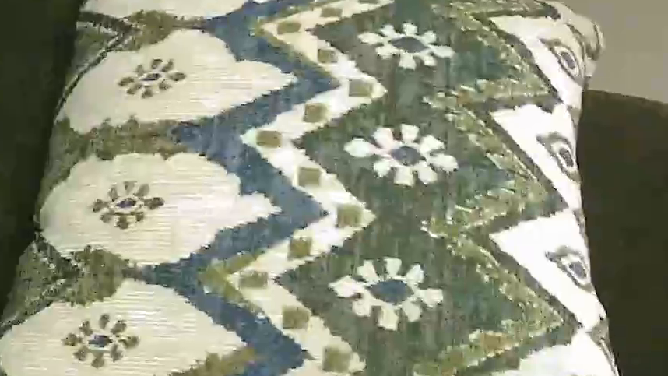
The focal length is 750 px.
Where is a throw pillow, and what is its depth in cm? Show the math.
Position in the image: (304, 232)
Opposite edges: (36, 204), (591, 266)
Size in the image = sqrt((591 - 36)^2 + (266 - 204)^2) = 558 px
Actual size ≈ 34.1 cm
Depth = focal length * actual size / size in the image = 750 * 34.1 / 558 = 45.8 cm
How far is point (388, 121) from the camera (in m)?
0.44
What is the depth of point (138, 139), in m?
0.44
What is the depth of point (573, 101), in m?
0.52
